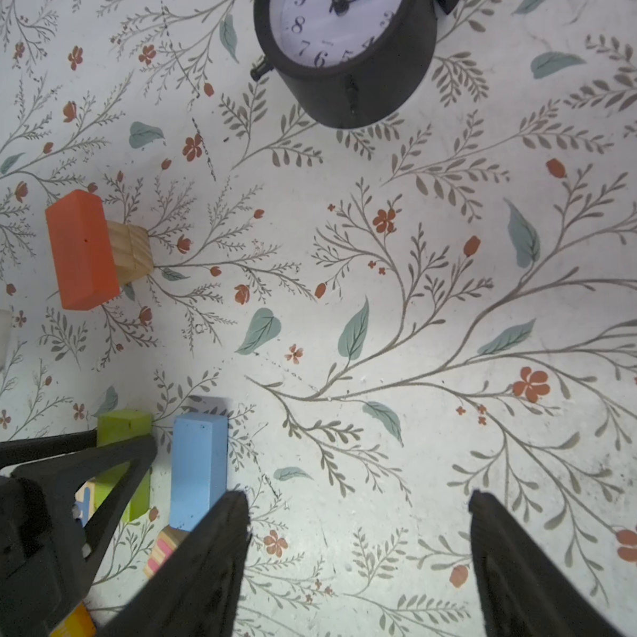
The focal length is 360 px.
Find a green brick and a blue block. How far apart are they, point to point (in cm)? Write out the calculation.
Green brick: at (127, 423), depth ~ 22.3 cm
Blue block: at (198, 434), depth ~ 20.8 cm
Difference in the image plane ~ 5.2 cm
Depth difference = 22.3 - 20.8 = 1.5 cm
Total distance = sqrt(difference in the image plane**2 + depth difference**2) = sqrt(5.2**2 + 1.5**2) = 5.4 cm
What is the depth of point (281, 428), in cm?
20.8
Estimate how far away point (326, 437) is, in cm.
19.9
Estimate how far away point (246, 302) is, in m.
0.220
